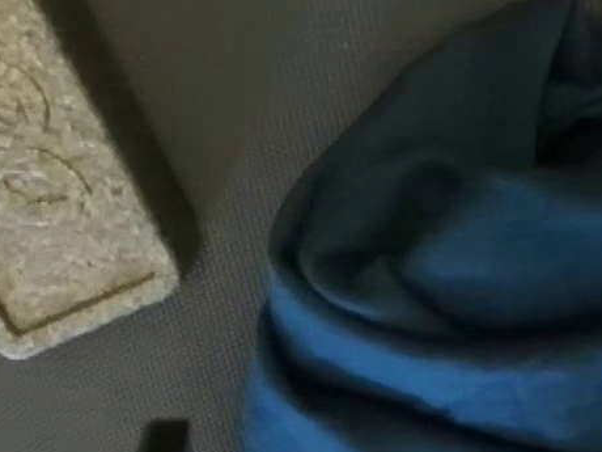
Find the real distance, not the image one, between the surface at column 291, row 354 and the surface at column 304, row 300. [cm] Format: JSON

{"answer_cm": 1.4}

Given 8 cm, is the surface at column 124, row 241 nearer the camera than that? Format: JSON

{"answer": false}

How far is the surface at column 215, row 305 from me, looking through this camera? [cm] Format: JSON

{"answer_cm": 24.9}

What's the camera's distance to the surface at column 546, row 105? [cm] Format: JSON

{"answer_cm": 20.5}

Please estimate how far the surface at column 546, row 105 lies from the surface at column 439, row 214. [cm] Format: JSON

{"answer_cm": 3.2}

